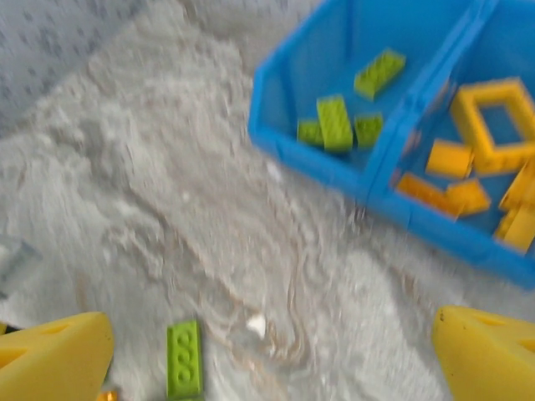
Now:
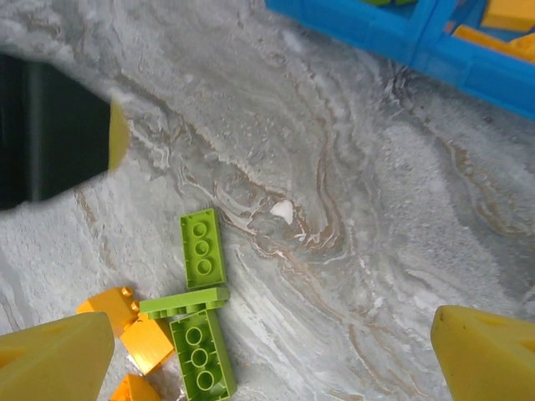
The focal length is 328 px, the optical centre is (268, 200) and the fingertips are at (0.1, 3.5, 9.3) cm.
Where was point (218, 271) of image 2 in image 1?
[196, 381]
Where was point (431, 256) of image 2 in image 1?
[384, 376]
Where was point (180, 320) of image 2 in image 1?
out of view
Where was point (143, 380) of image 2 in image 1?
out of view
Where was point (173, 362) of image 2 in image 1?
out of view
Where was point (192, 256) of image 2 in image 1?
[174, 364]
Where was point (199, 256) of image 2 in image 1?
[180, 365]
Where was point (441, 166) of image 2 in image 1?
[393, 292]
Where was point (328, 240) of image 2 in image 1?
[294, 355]
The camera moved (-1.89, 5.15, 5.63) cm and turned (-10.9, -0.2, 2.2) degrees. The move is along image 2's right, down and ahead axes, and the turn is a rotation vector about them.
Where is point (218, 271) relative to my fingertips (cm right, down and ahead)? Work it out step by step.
Match in image 1: (196, 381)
Lens distortion: small, but the point shifts too little to triangulate reliably
Depth by eye ~ 27.0 cm
Right of the camera = (x - centre x) * depth / focal length = (218 - 268) * 27.0 / 328 = -4.1 cm
Down from the camera = (y - centre y) * depth / focal length = (271 - 200) * 27.0 / 328 = 5.8 cm
Offset = (right, down, depth) - fingertips = (-4.1, 5.8, 27.0) - (0.1, 3.5, 9.3) = (-4.2, 2.3, 17.7) cm
Between the fingers? no
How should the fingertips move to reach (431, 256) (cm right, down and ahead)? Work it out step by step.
Match in image 1: (384, 376)
Lens distortion: small
Without the rotation = (384, 376) rotated by (10.9, 0.2, -2.2) degrees = (381, 298)
Shift in x = 381 - 431 = -50 px
Pixels from centre = 381 - 268 = 113 px
Depth = (focal length * move right - pixels from centre * move ahead) / shift = (328 * (-1.89) - 113 * 5.63) / (-50) = (-619.92 - 636.19) / (-50) = -1256.11 / (-50) = 25.1 cm
Right of the camera ~ 12.6 cm
Down from the camera ~ 4.3 cm
Offset = (right, down, depth) - fingertips = (12.6, 4.3, 25.1) - (0.1, 3.5, 9.3) = (12.5, 0.8, 15.8) cm
Between the fingers? no
